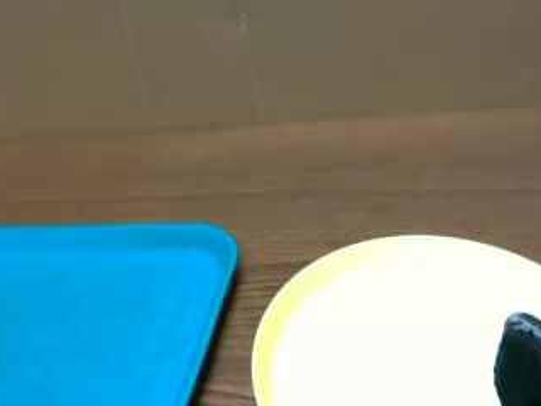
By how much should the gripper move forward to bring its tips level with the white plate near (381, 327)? Roughly 7.0 in.
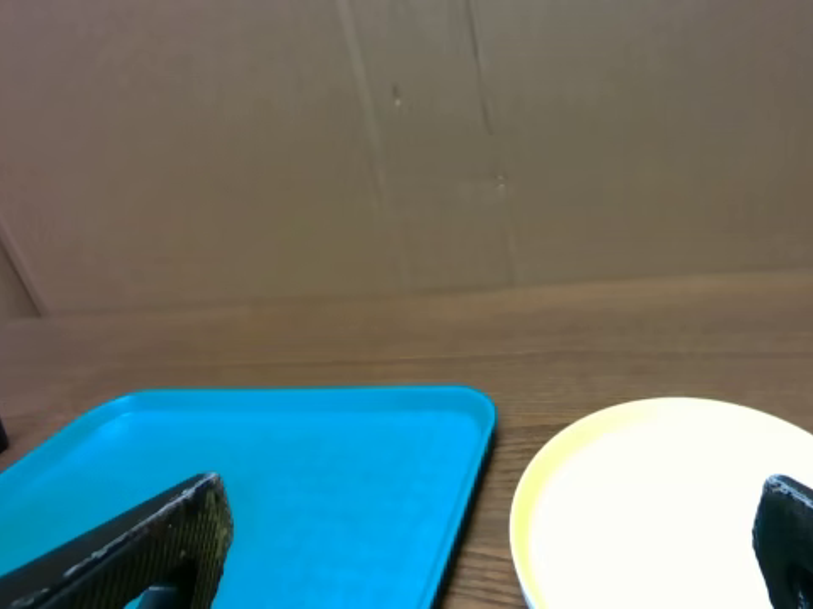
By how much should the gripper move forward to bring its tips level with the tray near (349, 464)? Roughly 9.8 in.
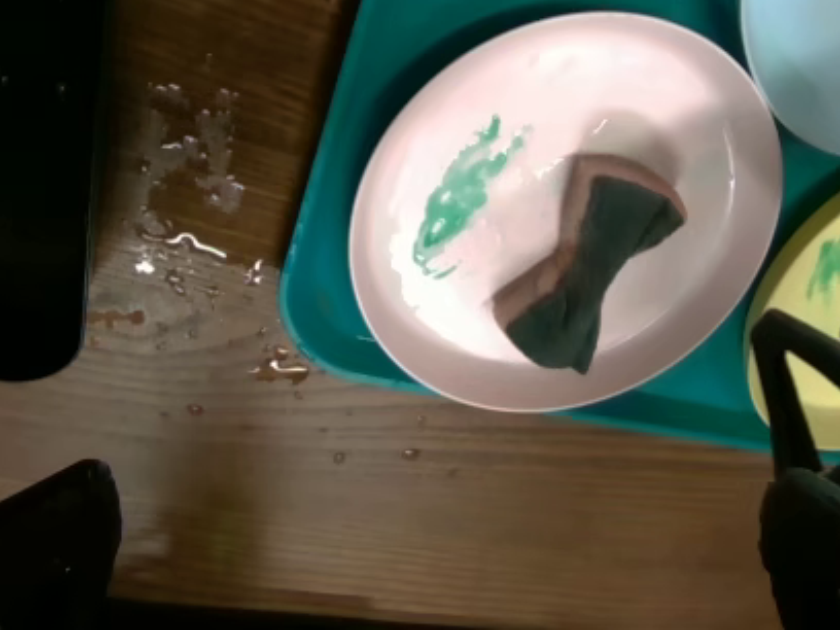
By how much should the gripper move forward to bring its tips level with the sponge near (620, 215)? Roughly 7.1 in.
